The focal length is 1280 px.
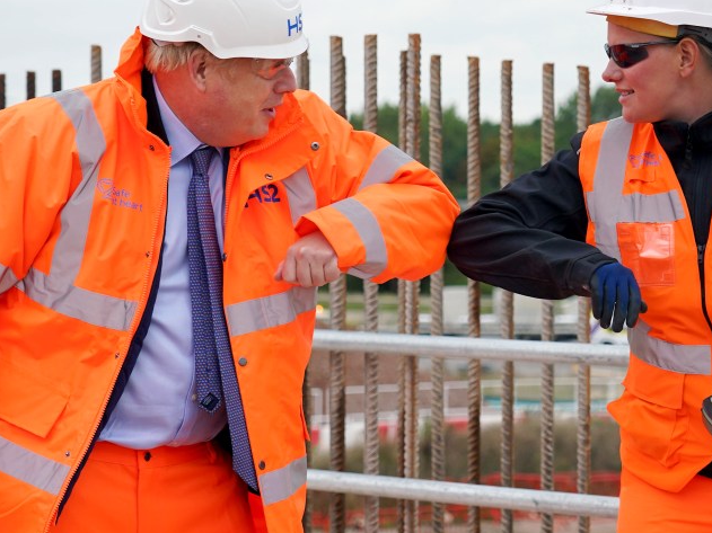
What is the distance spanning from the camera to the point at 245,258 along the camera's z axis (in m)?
3.27

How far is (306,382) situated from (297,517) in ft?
8.02

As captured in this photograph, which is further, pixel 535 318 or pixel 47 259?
pixel 535 318

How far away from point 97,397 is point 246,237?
548 millimetres

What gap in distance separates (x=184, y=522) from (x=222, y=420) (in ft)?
0.90

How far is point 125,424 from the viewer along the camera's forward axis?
10.6ft

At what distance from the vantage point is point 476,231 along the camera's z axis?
3651 millimetres

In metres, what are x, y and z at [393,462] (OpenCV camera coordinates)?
(1.12, 5.91, 38.60)

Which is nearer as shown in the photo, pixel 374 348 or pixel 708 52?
pixel 708 52

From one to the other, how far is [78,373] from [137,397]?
0.16 m

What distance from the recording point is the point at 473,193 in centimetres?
571

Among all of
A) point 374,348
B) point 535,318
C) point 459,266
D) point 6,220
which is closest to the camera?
point 6,220

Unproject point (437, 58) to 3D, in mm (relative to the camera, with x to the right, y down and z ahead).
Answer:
(366, -939, 5765)

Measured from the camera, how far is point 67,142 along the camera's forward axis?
125 inches

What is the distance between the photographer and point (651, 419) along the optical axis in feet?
11.5

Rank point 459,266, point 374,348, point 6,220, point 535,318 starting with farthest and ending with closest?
point 535,318
point 374,348
point 459,266
point 6,220

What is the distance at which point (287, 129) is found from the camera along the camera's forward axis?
338 cm

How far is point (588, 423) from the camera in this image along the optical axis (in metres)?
5.63

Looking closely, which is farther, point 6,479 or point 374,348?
point 374,348

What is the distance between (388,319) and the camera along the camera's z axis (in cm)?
6830

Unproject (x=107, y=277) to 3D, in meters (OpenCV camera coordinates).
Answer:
(-0.61, 0.03, 3.18)

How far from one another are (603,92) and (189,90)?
71.6ft

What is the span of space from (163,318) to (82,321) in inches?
8.0
